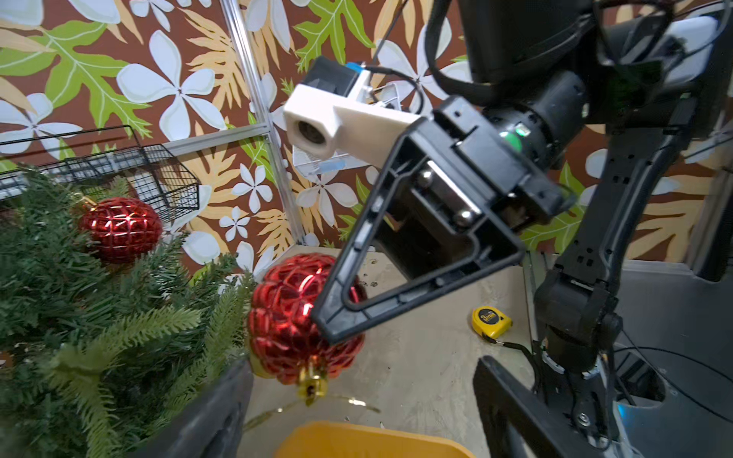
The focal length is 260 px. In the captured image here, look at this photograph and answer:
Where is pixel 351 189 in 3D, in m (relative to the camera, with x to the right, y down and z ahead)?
(-0.042, -0.107, 0.804)

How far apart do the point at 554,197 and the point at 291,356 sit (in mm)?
118

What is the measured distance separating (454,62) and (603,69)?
456mm

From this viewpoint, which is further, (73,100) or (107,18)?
(107,18)

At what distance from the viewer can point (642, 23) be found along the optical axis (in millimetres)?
159

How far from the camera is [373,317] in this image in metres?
0.098

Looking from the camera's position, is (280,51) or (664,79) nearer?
(664,79)

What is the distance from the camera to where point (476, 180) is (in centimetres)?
10.1

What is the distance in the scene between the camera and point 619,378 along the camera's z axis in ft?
1.176

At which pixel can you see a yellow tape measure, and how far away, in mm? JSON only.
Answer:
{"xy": [490, 321], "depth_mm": 460}

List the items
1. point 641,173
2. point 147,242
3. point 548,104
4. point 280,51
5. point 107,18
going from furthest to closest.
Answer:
point 280,51
point 107,18
point 641,173
point 147,242
point 548,104

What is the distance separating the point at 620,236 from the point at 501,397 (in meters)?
0.343

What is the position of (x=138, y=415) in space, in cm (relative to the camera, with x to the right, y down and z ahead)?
(-20.1, 15.7, 22.8)

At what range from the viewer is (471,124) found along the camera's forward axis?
107mm

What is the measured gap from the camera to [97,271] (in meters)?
0.198

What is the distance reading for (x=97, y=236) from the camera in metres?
0.201

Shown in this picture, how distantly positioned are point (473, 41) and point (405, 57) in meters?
0.504

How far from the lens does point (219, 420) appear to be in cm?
7.4
